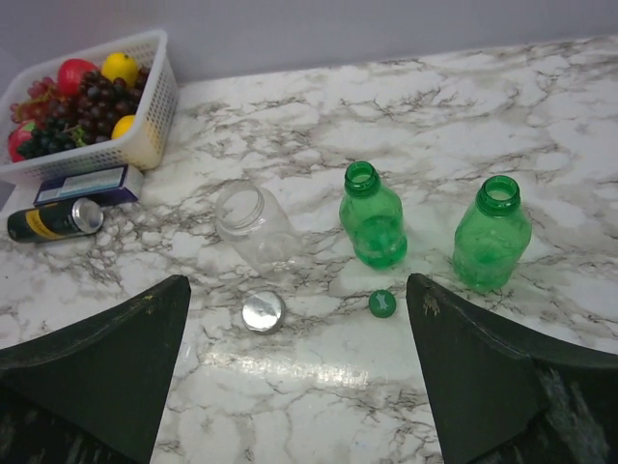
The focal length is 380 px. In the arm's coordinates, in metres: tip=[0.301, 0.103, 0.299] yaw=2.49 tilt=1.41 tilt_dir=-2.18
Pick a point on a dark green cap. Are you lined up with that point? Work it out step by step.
Dark green cap: pixel (382, 304)
Going straight down, the gripper lands at: (385, 389)
Offset right in the picture ≈ 0.009 m
Offset up in the picture ≈ 0.084 m
Picture right, in the arm's axes = (cos(yaw), sin(yaw)) = (cos(2.49), sin(2.49)) = (-0.795, 0.606)
Picture up, in the arm's axes = (-sin(yaw), cos(yaw)) = (-0.606, -0.795)
Move = offset right × picture right + offset up × picture up = 0.009 × (-0.795, 0.606) + 0.084 × (-0.606, -0.795) = (-0.058, -0.061) m
Goal = tip + move = (0.301, 0.103) + (-0.058, -0.061) = (0.243, 0.042) m
Distance to move = √((-0.058)² + (-0.061)²) = 0.084 m
Lined up (within 0.02 m)? 0.084 ≥ 0.02, so no
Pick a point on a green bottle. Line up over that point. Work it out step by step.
Green bottle: pixel (370, 210)
Going straight down, the gripper lands at: (385, 389)
Offset right in the picture ≈ 0.017 m, after correcting for the viewing angle (in raw pixels, the point is left of the landing spot)
Offset up in the picture ≈ 0.133 m
Picture right, in the arm's axes = (cos(yaw), sin(yaw)) = (cos(2.49), sin(2.49)) = (-0.795, 0.606)
Picture up, in the arm's axes = (-sin(yaw), cos(yaw)) = (-0.606, -0.795)
Move = offset right × picture right + offset up × picture up = 0.017 × (-0.795, 0.606) + 0.133 × (-0.606, -0.795) = (-0.094, -0.095) m
Goal = tip + move = (0.301, 0.103) + (-0.094, -0.095) = (0.207, 0.008) m
Distance to move = √((-0.094)² + (-0.095)²) = 0.134 m
Lined up before the move (within 0.02 m)? 0.134 ≥ 0.02, so no
